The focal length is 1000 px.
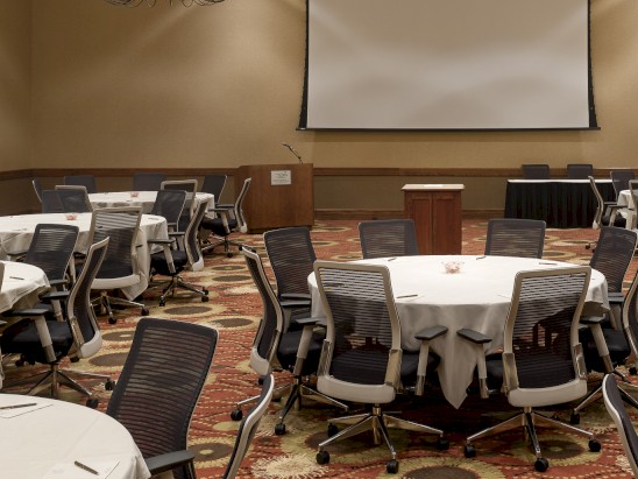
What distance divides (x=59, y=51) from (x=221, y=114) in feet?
9.44

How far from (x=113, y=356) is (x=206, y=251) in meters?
5.80

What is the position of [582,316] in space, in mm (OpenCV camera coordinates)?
(1385, 404, 5136)

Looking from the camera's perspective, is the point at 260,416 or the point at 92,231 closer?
the point at 260,416

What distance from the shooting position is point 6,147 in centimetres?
1643

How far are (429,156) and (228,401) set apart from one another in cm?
1107

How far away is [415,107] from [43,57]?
624 centimetres

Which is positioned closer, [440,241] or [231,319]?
[231,319]

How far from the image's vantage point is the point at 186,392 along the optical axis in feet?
10.9

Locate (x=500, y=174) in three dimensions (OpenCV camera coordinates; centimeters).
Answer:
(304, -109, 1654)

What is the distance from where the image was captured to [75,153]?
1730 cm

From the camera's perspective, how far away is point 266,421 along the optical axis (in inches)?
224

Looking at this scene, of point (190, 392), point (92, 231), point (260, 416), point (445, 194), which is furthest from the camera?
point (445, 194)

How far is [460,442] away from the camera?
5.21m

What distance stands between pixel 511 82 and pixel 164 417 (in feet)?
45.4

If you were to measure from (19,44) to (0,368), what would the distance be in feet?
41.2

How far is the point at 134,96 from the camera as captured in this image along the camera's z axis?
56.1 ft

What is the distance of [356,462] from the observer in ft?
16.2

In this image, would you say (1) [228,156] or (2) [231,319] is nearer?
(2) [231,319]

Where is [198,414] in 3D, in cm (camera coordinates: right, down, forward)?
(-69, 102, 590)

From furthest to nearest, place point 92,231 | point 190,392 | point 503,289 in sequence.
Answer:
point 92,231, point 503,289, point 190,392

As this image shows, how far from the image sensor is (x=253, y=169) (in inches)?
598

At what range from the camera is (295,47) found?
54.9 ft
